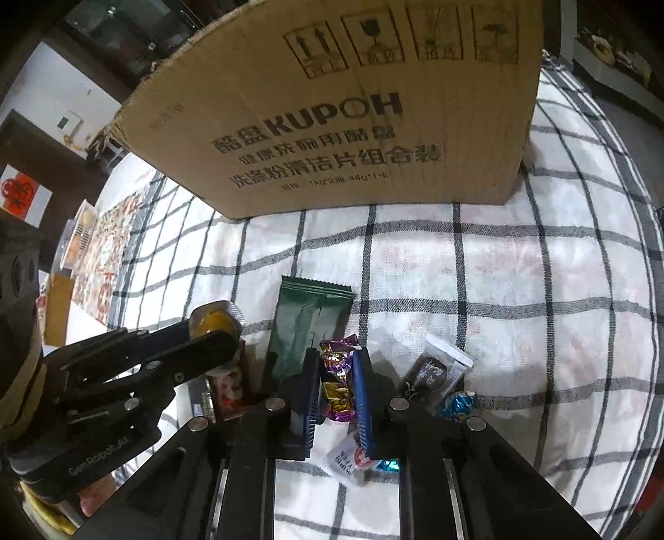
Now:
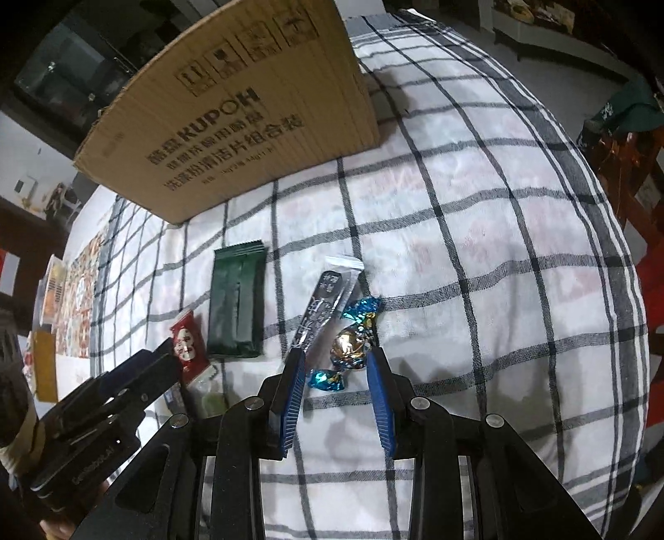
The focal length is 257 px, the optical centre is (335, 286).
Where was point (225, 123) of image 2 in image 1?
[341, 127]
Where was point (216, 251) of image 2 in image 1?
[284, 278]
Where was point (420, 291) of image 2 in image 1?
[511, 394]
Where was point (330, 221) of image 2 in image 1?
[437, 287]
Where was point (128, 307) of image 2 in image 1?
[160, 295]
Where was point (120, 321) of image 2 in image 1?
[148, 307]
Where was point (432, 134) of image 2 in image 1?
[557, 207]
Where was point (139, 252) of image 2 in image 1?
[181, 235]
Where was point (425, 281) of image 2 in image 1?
[518, 385]
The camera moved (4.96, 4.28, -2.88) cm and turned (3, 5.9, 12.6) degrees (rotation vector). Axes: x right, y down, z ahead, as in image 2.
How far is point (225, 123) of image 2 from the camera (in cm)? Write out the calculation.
In image 1: (341, 127)
Lens distortion: too large to triangulate
Depth: about 13.5 cm
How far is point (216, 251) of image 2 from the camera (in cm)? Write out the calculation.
In image 1: (284, 278)
Lens distortion: too large to triangulate
Depth: about 20.0 cm
